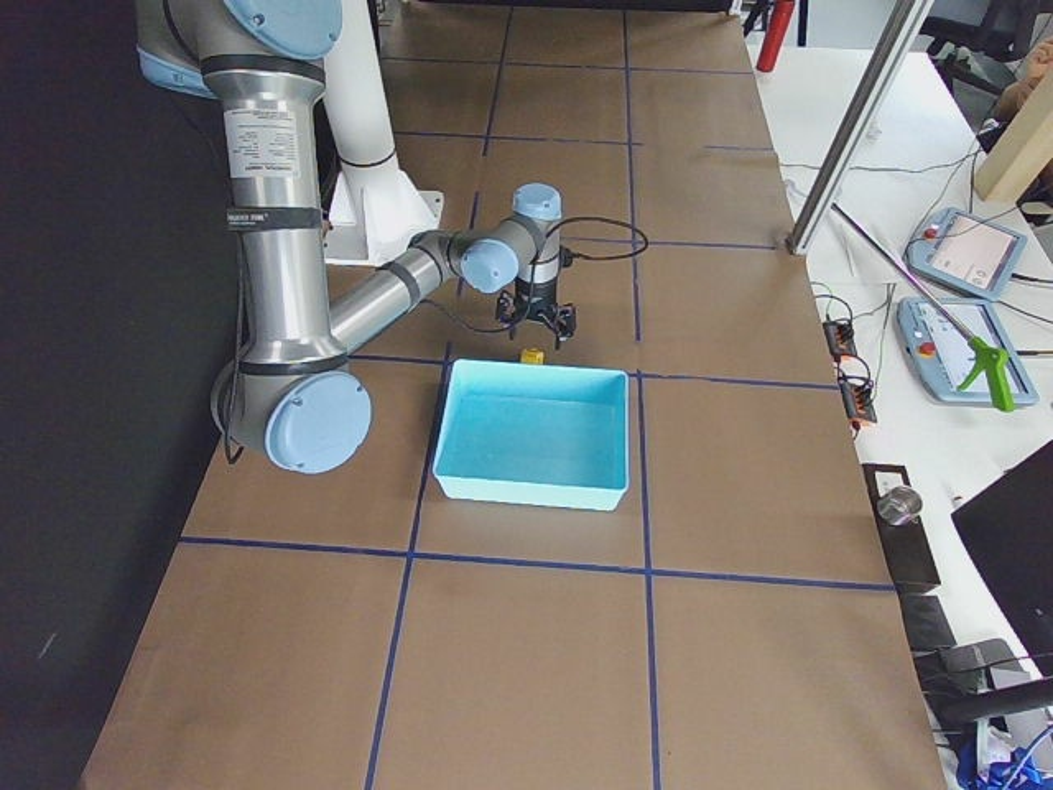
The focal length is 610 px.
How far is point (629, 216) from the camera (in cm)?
151.6
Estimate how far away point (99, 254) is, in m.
0.90
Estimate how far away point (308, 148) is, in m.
0.62
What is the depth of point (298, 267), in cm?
63.0
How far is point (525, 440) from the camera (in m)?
1.14
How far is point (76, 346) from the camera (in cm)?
87.8
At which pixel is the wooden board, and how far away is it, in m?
(1011, 167), 1.644 m
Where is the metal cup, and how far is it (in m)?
(899, 506), 1.085 m
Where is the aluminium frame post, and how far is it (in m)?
(899, 33), 1.028 m
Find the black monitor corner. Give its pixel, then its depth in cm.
(1006, 530), 90.2 cm
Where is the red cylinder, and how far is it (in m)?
(777, 23), 2.004 m
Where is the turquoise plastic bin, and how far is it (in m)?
(542, 435), 1.149 m
